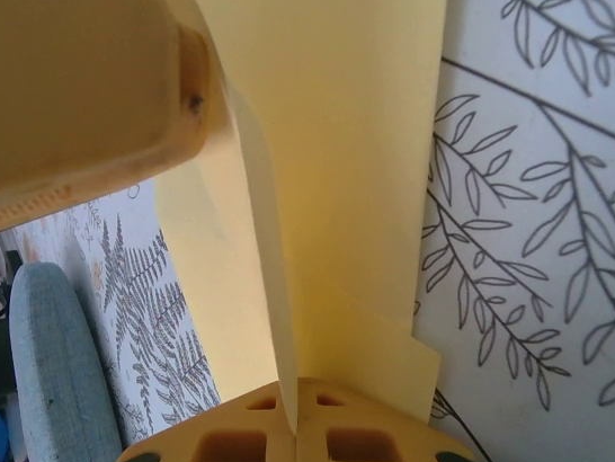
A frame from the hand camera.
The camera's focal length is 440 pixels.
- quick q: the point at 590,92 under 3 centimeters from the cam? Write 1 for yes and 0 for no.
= 0
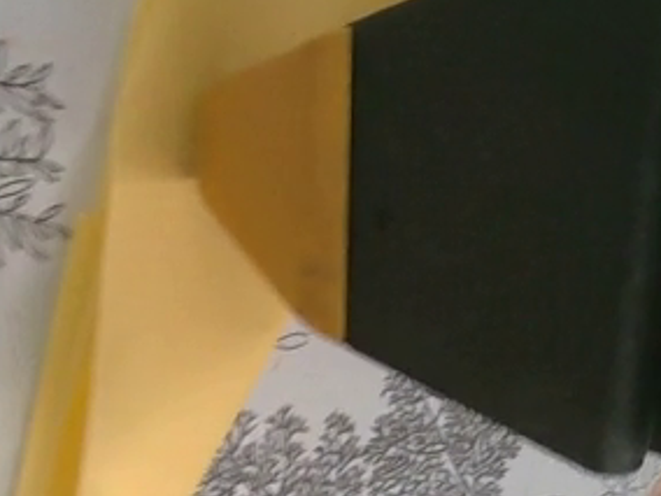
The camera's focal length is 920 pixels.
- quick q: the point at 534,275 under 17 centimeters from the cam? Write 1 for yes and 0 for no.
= 1
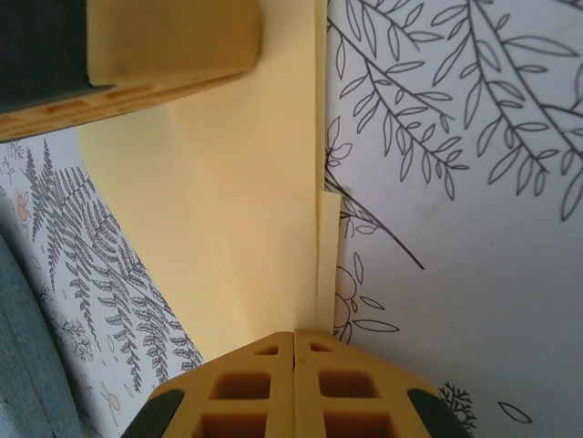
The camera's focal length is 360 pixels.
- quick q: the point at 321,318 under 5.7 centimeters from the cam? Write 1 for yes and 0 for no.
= 0
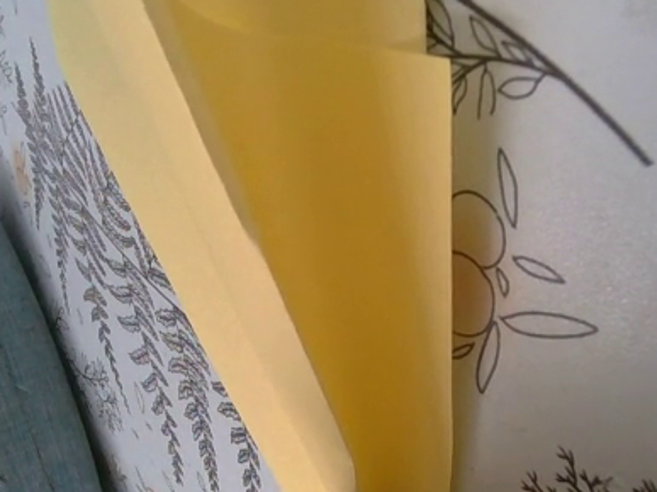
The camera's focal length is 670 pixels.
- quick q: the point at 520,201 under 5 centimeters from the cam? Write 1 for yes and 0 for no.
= 0
